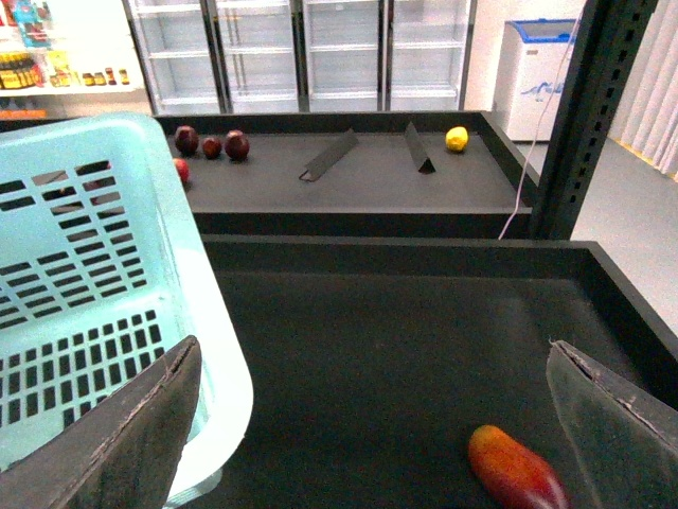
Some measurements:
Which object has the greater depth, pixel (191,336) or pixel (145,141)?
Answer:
Pixel (145,141).
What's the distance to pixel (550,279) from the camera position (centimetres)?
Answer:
77.8 centimetres.
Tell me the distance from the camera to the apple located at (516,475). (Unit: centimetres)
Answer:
42.8 centimetres.
